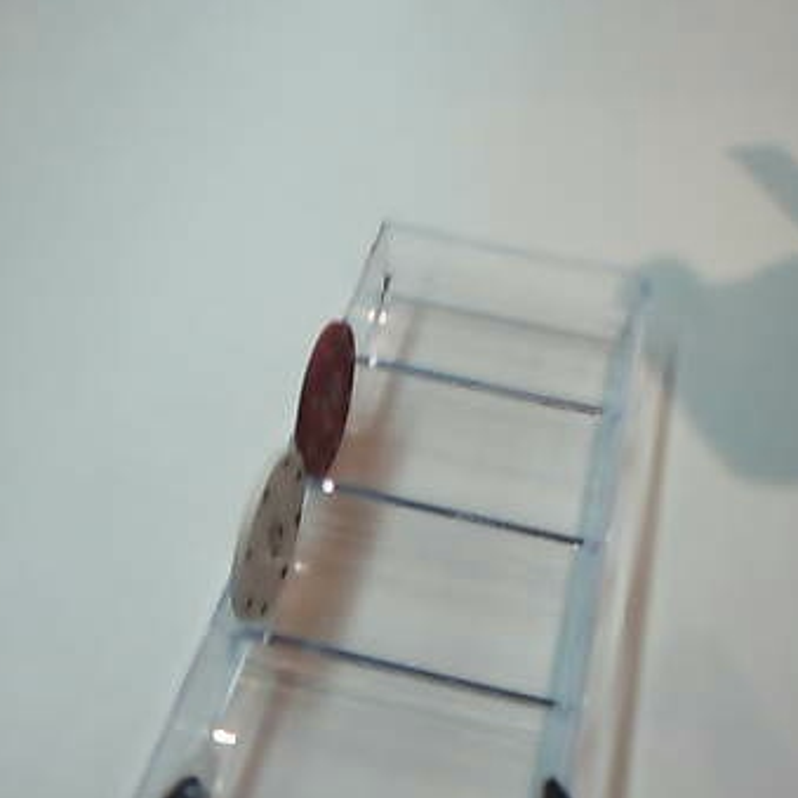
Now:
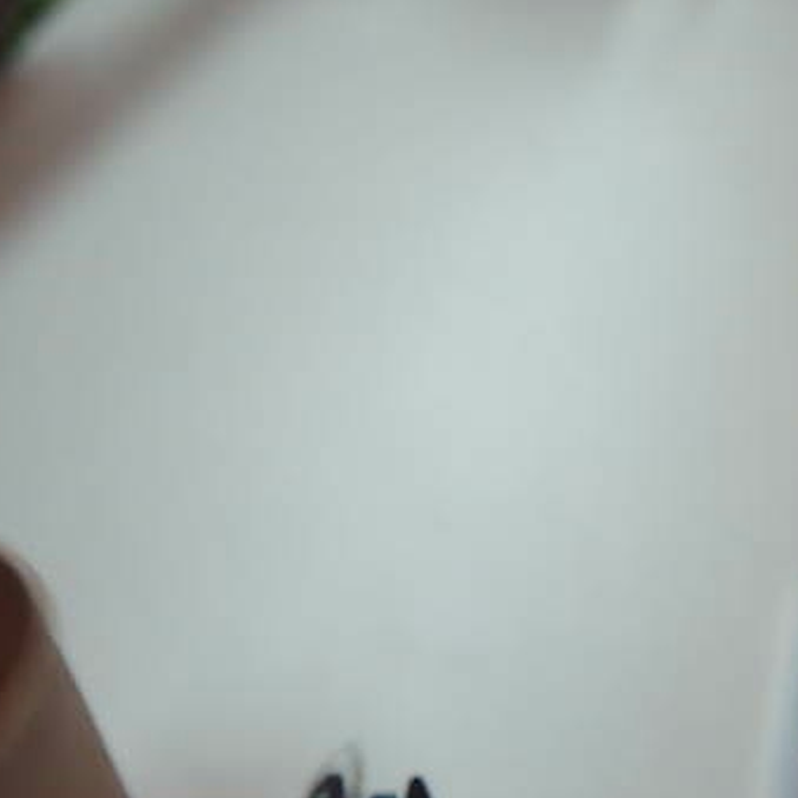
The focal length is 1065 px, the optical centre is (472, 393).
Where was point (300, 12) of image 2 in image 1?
out of view
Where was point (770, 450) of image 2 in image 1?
[354, 175]
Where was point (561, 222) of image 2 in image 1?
out of view
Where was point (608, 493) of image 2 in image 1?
[191, 203]
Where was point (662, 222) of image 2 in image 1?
out of view
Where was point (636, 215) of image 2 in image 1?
out of view
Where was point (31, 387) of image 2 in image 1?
out of view
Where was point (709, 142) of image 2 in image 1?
out of view
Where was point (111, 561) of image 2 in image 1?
out of view
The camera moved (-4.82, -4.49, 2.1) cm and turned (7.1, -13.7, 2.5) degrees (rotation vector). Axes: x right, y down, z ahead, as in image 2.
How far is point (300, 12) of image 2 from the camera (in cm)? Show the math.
Same point in image 1: out of view, so can't triangulate
Depth by eye ≈ 61.5 cm
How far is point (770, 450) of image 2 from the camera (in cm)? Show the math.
Same point in image 1: (354, 175)
Lens distortion: small
Without the rotation = (354, 175) rotated by (-7.1, 13.7, -2.5) degrees = (604, 310)
Shift in x = 604 - 770 = -166 px
Pixels from centre = 604 - 472 = 132 px
Depth = (focal length · move right - pixels from centre · move ahead) / shift = (1065 · (-4.82) - 132 · 2.1) / (-166) = (-5133.3 - 277.2) / (-166) = -5410.5 / (-166) = 32.6 cm
